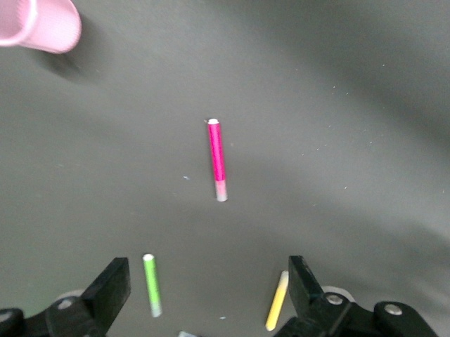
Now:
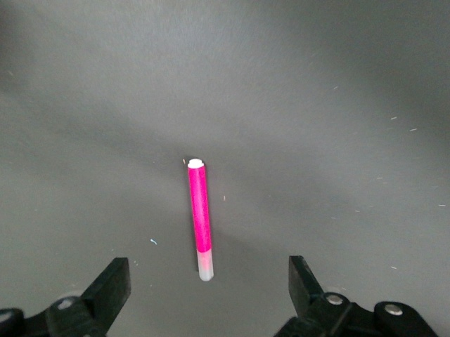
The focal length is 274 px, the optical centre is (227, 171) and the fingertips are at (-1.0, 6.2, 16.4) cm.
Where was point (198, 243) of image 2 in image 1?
[216, 175]
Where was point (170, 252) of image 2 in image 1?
[197, 184]
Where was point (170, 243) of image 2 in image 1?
[197, 178]
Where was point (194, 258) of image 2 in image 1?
[213, 188]
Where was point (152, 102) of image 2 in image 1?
[185, 84]
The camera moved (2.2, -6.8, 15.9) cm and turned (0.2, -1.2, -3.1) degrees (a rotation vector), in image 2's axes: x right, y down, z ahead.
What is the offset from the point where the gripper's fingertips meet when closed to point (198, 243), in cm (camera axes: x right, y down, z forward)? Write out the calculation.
Match in image 1: (216, 175)
Lens distortion: small
Without the rotation = (216, 175) rotated by (-0.2, 1.2, 3.1) degrees = (222, 176)
Disparity in y = 176 − 243 = -67 px
Pixels from centre = 176 − 171 = 5 px
Depth = (focal length × move down − pixels from centre × move ahead) ÷ disparity = (274 × (-6.8) − 5 × 15.9) ÷ (-67) = (-1863.2 − 79.5) ÷ (-67) = -1942.7 ÷ (-67) = 29.0 cm
Right of the camera = (x − centre x) × depth ÷ focal length = (198 − 227) × 29.0 ÷ 274 = -3.1 cm
Down from the camera = (y − centre y) × depth ÷ focal length = (243 − 171) × 29.0 ÷ 274 = 7.6 cm
Offset = (right, down, depth) − fingertips = (-3.1, 7.6, 29.0) − (-1.0, 6.2, 16.4) = (-2.1, 1.4, 12.6) cm
Between the fingers? no
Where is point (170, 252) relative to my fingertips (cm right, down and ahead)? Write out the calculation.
Match in image 1: (197, 184)
Lens distortion: small
Without the rotation = (197, 184) rotated by (-0.2, 1.2, 3.1) degrees = (202, 183)
Disparity in y = 183 − 252 = -69 px
Pixels from centre = 183 − 171 = 12 px
Depth = (focal length × move down − pixels from centre × move ahead) ÷ disparity = (274 × (-6.8) − 12 × 15.9) ÷ (-69) = (-1863.2 − 190.8) ÷ (-69) = -2054 ÷ (-69) = 29.8 cm
Right of the camera = (x − centre x) × depth ÷ focal length = (170 − 227) × 29.8 ÷ 274 = -6.2 cm
Down from the camera = (y − centre y) × depth ÷ focal length = (252 − 171) × 29.8 ÷ 274 = 8.8 cm
Offset = (right, down, depth) − fingertips = (-6.2, 8.8, 29.8) − (-1.0, 6.2, 16.4) = (-5.2, 2.6, 13.4) cm
Between the fingers? no
